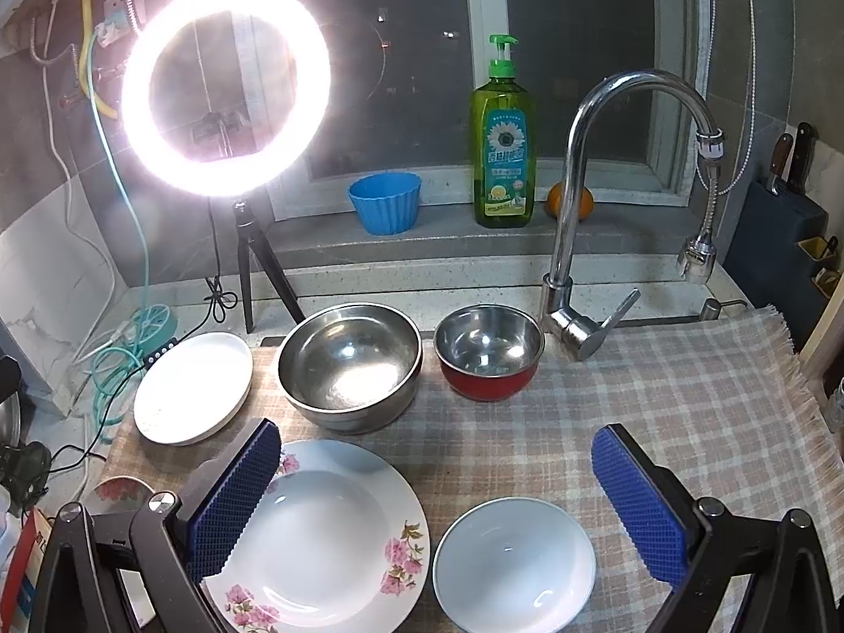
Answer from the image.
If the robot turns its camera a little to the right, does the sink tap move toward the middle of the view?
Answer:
yes
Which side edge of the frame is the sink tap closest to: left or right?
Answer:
right
